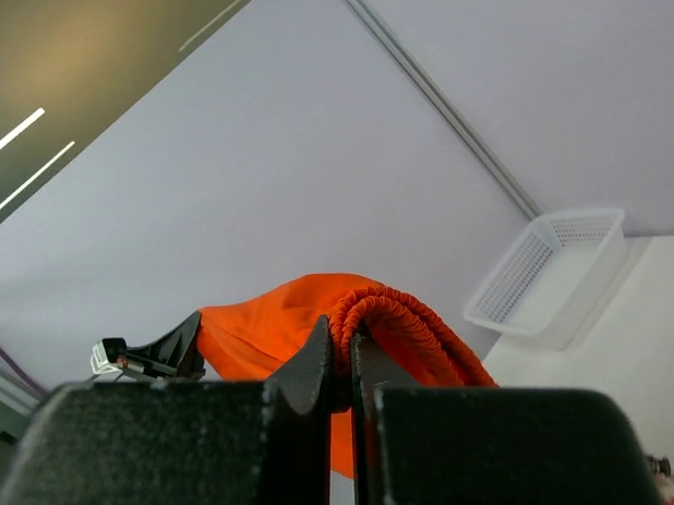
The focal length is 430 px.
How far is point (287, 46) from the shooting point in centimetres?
86.7

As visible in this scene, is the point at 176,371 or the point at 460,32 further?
the point at 460,32

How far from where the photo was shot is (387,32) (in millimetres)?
910

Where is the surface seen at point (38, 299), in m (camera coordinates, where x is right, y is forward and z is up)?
(-0.542, 0.766, -0.085)

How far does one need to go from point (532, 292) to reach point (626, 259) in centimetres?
21.6

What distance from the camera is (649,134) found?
26.92 inches

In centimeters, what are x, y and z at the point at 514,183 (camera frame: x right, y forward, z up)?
(43.8, 101.7, 17.2)

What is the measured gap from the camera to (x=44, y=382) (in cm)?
77.7

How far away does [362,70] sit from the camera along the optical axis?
3.006ft

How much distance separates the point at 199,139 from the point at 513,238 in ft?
2.554

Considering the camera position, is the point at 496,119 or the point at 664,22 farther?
the point at 496,119

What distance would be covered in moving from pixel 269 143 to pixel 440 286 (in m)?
0.510

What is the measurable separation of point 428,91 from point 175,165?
0.575m

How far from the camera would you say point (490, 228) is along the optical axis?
1034mm

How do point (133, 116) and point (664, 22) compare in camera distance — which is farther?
point (133, 116)

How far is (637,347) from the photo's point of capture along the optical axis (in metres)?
0.718

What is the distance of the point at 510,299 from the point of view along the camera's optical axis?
1.016 metres

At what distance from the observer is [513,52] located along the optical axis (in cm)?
73.5

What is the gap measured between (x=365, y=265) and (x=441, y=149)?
32.8 cm

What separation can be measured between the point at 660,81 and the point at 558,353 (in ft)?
1.699

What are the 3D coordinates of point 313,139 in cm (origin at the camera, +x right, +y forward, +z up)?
(-4.8, 89.4, 24.4)
